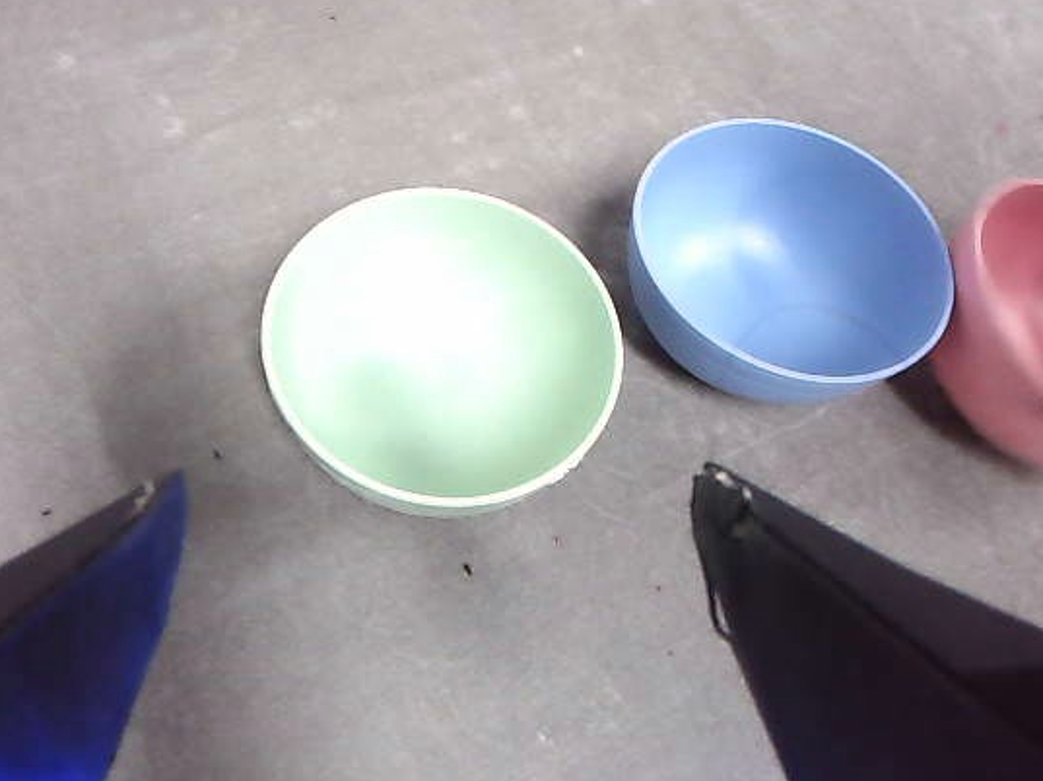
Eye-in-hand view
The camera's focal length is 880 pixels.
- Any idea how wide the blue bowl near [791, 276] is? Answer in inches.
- 5.7 inches
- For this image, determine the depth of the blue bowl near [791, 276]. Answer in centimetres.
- 46.8 centimetres
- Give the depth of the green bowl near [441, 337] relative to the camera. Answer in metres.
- 0.434 metres
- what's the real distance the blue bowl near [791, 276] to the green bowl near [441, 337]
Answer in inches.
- 7.5 inches
